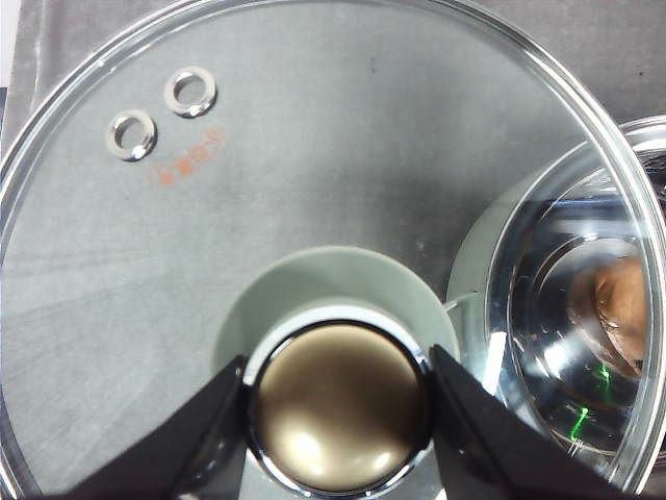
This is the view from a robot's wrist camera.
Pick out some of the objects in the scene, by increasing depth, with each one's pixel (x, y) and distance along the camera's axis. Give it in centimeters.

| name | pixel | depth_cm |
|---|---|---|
| light green cup | [304, 289] | 11.4 |
| brown round food | [619, 290] | 31.3 |
| brown round food | [581, 306] | 36.6 |

